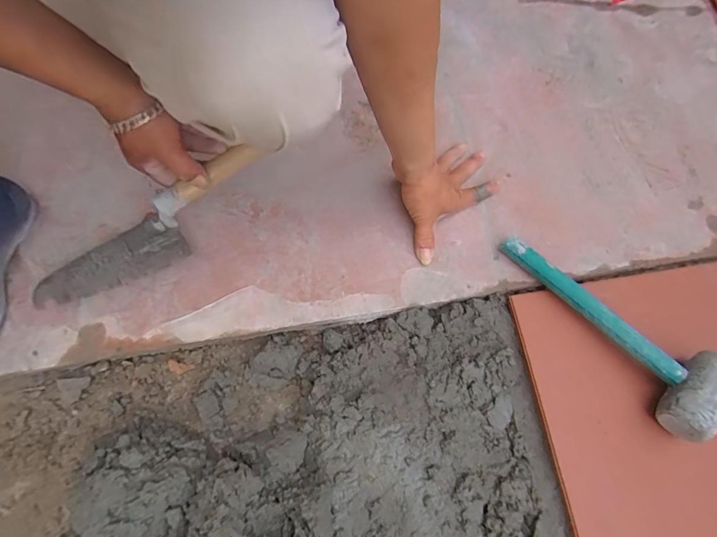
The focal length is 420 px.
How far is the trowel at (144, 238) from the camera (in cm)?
47.7
